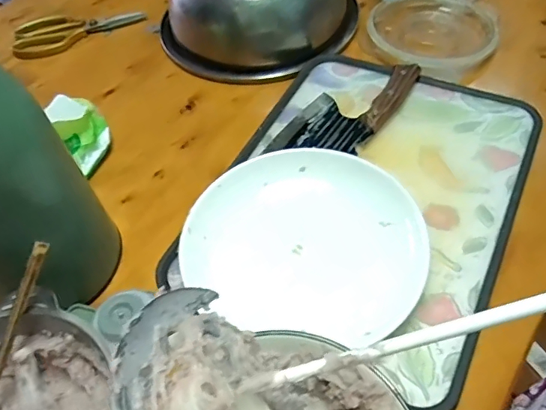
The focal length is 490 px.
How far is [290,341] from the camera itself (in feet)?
1.172

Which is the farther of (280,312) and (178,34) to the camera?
(178,34)

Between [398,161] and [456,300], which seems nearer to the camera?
[456,300]

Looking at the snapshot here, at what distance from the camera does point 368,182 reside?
0.476m

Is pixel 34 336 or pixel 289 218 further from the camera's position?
pixel 289 218

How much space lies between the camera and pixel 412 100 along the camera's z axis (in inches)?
22.65

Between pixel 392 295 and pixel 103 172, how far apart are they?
36.7 cm

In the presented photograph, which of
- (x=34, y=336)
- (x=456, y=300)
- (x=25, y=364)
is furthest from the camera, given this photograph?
(x=456, y=300)

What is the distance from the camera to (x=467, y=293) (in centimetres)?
43.4

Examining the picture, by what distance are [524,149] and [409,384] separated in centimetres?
29.0

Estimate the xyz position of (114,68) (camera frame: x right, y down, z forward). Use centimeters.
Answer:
(-22.7, -19.5, 70.0)

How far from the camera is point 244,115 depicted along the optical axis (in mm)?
611

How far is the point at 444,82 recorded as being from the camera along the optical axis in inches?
23.50

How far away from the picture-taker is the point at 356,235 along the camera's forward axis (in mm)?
458

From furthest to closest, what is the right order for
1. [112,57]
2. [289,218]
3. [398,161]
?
[112,57], [398,161], [289,218]

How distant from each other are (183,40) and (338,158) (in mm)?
330

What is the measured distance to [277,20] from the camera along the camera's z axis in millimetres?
653

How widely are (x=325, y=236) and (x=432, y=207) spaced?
119mm

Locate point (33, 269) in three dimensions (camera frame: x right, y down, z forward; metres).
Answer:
(-0.173, 0.047, 0.352)

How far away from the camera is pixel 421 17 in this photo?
28.12 inches

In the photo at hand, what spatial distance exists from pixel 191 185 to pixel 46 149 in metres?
0.184

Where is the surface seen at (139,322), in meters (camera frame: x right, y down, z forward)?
(-0.053, 0.047, 0.196)

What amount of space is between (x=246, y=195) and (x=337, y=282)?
130 millimetres
